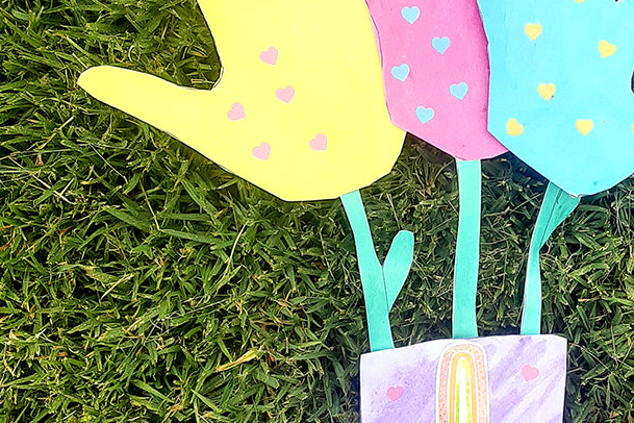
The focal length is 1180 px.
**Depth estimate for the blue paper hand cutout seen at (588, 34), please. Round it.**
51 centimetres.

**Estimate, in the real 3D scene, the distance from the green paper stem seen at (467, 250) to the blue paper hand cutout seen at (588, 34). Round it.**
11 centimetres.

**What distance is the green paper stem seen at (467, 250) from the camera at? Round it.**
53 centimetres.

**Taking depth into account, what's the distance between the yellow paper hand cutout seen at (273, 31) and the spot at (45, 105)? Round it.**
13 centimetres.

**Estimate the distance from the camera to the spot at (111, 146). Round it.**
56 centimetres.

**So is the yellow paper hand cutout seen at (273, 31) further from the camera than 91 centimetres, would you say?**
No.

